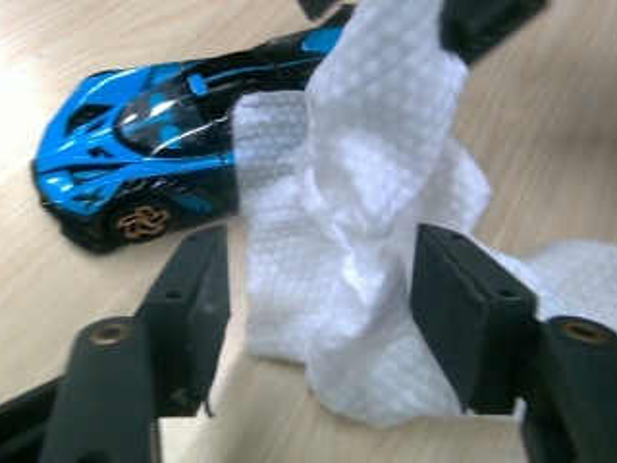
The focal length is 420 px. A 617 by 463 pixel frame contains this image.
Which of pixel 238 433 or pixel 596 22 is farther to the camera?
pixel 596 22

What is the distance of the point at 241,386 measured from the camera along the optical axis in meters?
0.121

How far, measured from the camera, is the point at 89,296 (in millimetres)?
131

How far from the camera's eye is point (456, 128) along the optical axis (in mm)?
194

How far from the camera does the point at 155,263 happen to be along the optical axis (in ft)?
0.460

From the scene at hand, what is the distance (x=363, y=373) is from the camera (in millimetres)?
100

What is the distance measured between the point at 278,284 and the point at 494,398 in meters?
0.061

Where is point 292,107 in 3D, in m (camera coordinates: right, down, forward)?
(-0.006, -0.040, 0.136)

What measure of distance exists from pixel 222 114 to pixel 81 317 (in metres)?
0.080

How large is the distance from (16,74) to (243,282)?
0.158 meters

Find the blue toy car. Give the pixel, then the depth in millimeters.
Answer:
(153, 145), 139 millimeters

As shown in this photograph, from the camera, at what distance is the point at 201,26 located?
22.2 centimetres

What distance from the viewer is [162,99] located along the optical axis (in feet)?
0.498

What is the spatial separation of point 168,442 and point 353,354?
5.8 cm

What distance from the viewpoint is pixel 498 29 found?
0.087m

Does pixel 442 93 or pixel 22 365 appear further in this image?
pixel 22 365

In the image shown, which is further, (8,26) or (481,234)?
(8,26)

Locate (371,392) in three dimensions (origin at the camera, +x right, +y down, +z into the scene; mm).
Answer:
(15, 38, 101)
